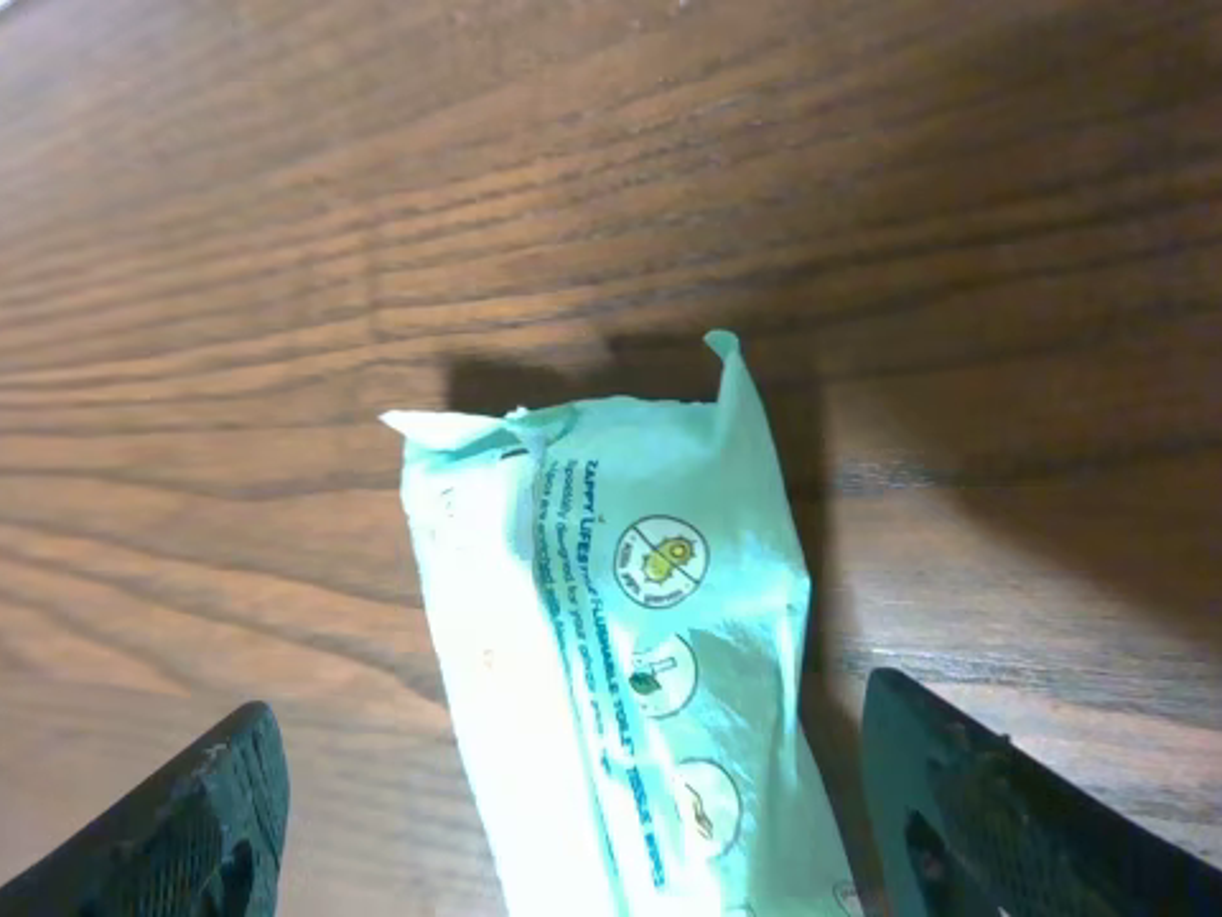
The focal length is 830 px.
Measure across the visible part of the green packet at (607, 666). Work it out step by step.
True span ≈ 6.1 cm
Edges: (451, 705), (805, 618)
Span in pixels = √((805 − 451)² + (705 − 618)²) = 365 px
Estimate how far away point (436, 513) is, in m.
0.139
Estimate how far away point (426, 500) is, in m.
0.140
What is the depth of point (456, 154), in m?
0.167
